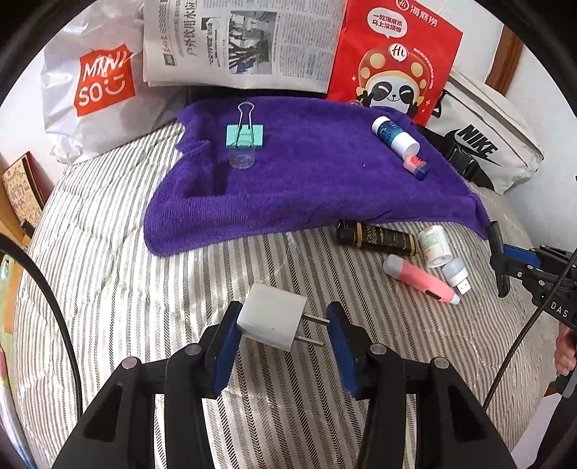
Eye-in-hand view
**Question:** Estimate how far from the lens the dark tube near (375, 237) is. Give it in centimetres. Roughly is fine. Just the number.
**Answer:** 18

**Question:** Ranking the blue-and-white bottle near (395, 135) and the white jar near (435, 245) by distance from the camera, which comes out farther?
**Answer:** blue-and-white bottle

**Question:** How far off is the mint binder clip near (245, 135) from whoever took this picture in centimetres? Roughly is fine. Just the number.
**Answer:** 22

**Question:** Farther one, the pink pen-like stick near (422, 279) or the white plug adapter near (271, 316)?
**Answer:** pink pen-like stick

